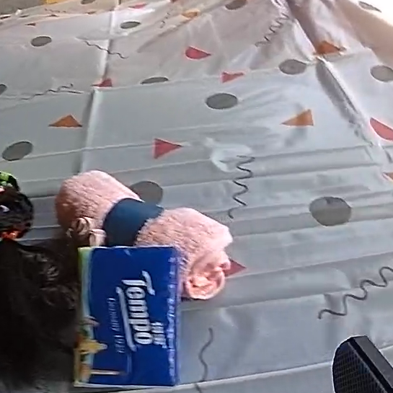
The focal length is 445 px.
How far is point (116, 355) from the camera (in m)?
0.214
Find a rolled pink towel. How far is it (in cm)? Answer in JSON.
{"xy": [144, 234], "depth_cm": 26.4}
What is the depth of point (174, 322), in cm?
21.8
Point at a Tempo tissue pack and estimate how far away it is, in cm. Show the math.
Position in the image: (133, 318)
Edges: (125, 389), (129, 247)
Apparent size = √((129 - 125)² + (389 - 247)²) = 142 px
True size ≈ 7.3 cm
Depth = focal length · true size / apparent size = 445 · 7.3 / 142 = 22.9 cm
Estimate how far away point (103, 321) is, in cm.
22.1
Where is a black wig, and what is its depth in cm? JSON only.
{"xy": [13, 318], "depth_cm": 23.8}
